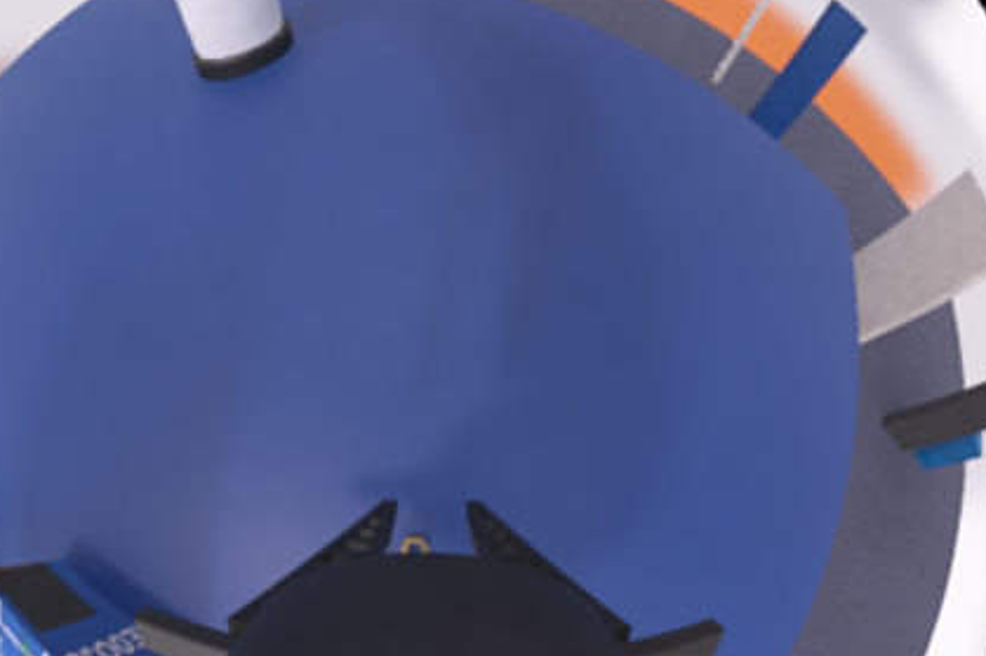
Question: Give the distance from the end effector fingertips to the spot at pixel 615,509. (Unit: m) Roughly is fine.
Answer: roughly 0.09 m

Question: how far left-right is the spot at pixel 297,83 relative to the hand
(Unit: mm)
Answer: 101 mm to the left

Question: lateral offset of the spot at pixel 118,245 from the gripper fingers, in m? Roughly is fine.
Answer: 0.20 m to the left

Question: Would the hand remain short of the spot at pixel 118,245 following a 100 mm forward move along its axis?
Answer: no

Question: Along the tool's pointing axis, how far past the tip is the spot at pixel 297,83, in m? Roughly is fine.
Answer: roughly 0.09 m

